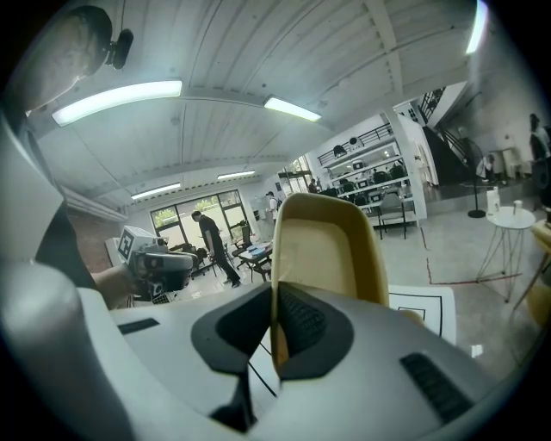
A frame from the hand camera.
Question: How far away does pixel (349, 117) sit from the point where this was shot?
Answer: 2501 mm

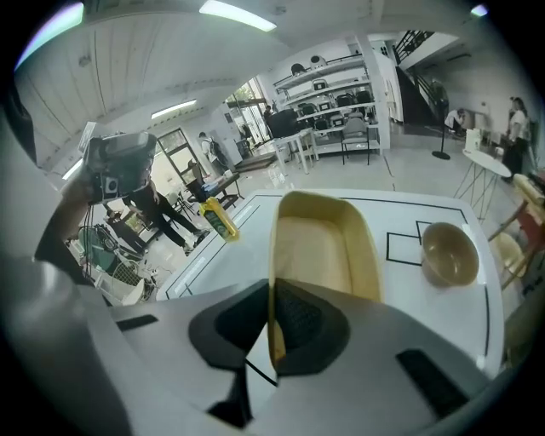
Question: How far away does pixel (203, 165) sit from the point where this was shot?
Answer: 4331 mm

